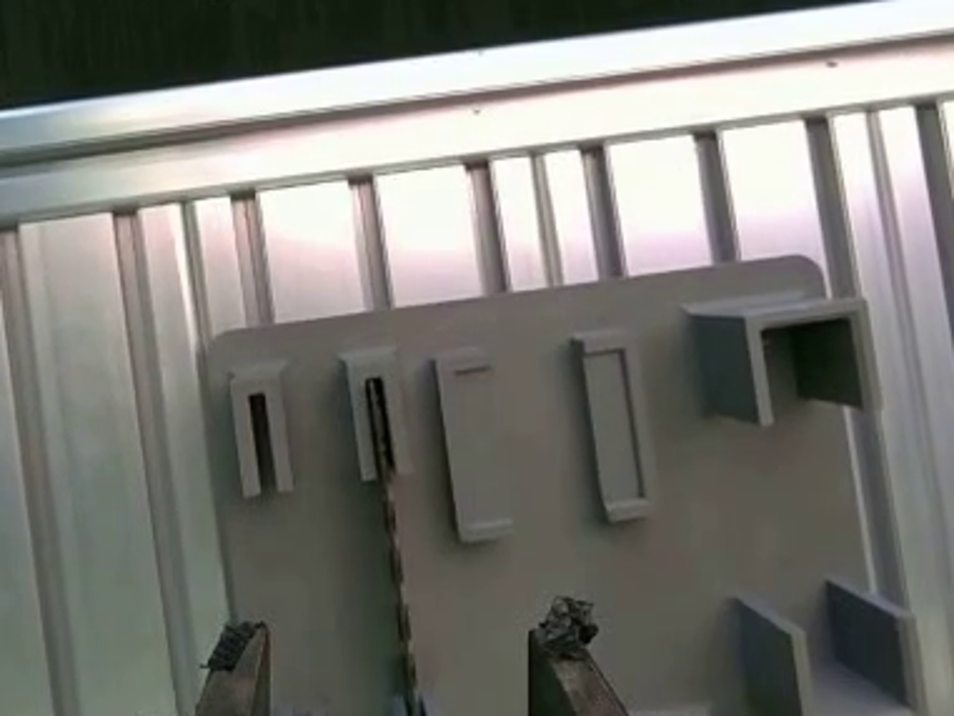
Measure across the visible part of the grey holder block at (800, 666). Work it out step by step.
True size ≈ 5.3 cm
Endpoints: (739, 675), (915, 650)
Size in the image = sqrt((915 - 739)^2 + (675 - 650)^2) = 178 px
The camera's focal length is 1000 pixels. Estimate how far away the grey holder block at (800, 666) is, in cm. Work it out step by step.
Distance from the camera = focal length * true size / size in the image = 1000 * 5.3 / 178 = 29.8 cm
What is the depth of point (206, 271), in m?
0.33
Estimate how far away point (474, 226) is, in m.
0.34
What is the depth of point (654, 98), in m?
0.34
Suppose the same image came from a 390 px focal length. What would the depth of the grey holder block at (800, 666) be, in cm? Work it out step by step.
Distance from the camera = focal length * true size / size in the image = 390 * 5.3 / 178 = 11.6 cm
